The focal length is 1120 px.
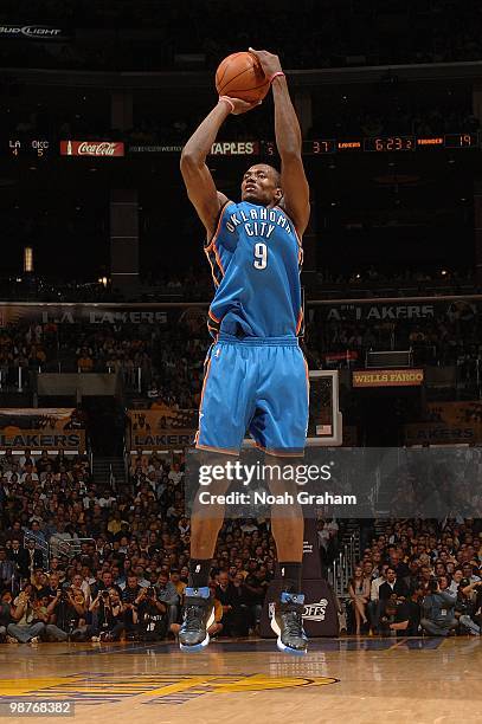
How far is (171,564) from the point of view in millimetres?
16781

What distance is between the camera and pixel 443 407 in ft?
82.5

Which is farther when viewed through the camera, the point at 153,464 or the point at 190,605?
the point at 153,464

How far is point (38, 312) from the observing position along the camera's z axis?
1108 inches

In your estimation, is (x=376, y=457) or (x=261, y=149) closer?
(x=376, y=457)

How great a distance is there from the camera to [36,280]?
31.5 meters

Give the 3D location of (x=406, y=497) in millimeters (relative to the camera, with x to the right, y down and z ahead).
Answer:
(2985, 2441, 20109)

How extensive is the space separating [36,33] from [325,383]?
18.3m

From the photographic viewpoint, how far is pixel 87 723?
17.1 ft

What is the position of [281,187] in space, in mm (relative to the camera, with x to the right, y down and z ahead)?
(212, -920, 5887)

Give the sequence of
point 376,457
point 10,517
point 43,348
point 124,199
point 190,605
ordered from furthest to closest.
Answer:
point 124,199
point 43,348
point 376,457
point 10,517
point 190,605

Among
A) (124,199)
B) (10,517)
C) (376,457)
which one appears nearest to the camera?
(10,517)

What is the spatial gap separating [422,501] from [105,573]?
21.4 ft

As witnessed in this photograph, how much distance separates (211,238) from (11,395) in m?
19.5

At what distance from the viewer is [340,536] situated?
18.9m

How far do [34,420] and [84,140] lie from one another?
30.8 feet

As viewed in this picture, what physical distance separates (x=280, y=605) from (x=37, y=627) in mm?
10813

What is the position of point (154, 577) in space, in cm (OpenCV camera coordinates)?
(-123, 307, 1586)

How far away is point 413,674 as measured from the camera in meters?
8.46

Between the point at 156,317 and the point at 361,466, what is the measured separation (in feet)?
28.8

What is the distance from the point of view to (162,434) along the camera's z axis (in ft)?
75.8

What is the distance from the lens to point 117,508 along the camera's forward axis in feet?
65.3

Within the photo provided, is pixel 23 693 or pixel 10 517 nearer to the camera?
pixel 23 693
